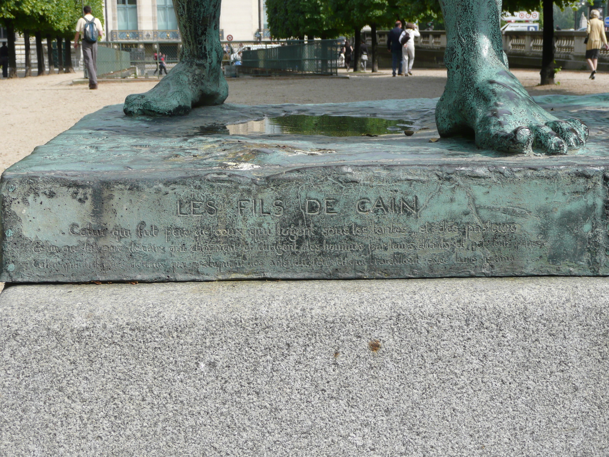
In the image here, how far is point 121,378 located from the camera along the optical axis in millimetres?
1725

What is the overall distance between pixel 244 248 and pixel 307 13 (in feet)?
103

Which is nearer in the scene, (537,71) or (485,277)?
(485,277)

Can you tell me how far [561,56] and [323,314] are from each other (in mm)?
23464

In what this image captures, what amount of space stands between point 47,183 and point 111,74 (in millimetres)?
22474

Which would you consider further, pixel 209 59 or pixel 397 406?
pixel 209 59

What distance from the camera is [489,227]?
1814 millimetres

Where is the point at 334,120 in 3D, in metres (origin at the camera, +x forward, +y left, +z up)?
(3.21, -0.14, 0.51)

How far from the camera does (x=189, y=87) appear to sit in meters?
3.13

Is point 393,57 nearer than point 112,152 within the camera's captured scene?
No

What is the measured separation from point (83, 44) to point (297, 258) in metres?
15.0

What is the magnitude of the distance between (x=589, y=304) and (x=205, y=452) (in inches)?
41.5

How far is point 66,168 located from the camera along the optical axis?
183 cm

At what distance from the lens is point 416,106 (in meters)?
3.53

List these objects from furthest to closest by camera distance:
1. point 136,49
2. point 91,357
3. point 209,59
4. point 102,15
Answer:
point 102,15, point 136,49, point 209,59, point 91,357

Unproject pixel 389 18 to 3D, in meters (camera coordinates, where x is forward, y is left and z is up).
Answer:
(23.56, -2.91, 7.21)

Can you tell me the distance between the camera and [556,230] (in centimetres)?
182

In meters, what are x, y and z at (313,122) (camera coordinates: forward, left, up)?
(3.16, -0.04, 0.49)

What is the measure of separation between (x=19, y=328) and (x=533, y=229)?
1.34 meters

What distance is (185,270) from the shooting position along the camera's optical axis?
1839 millimetres

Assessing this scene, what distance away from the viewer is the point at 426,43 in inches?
1242

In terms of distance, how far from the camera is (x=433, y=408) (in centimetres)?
176

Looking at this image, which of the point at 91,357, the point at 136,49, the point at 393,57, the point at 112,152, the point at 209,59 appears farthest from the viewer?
the point at 136,49
